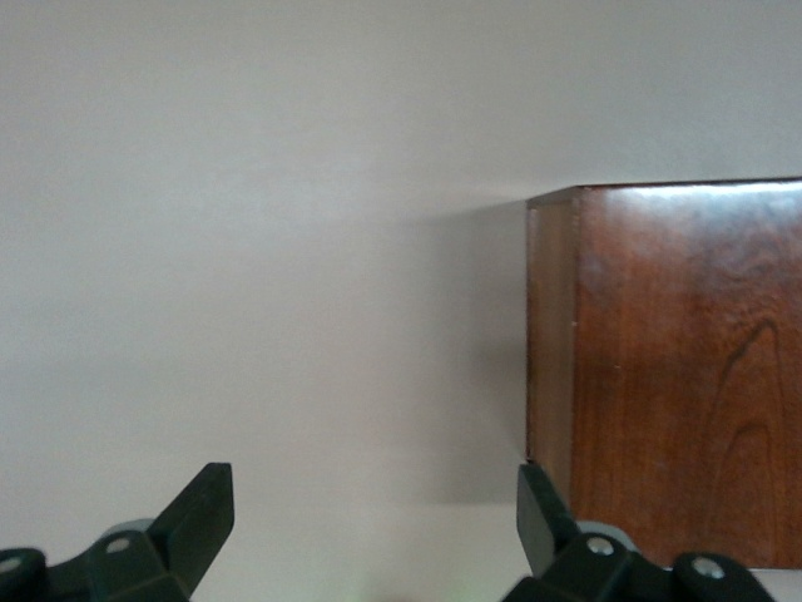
Prompt: how do i move the hand so it points straight at the block, left/right and up/down
Report lengths in millimetres. Return JSON. Use signs: + is right and up.
Response: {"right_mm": 224, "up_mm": 51}

Prompt: How far does the arm still need to advance before the fingertips are even with the block? Report lengths in millimetres. Return JSON.
Response: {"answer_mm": 240}

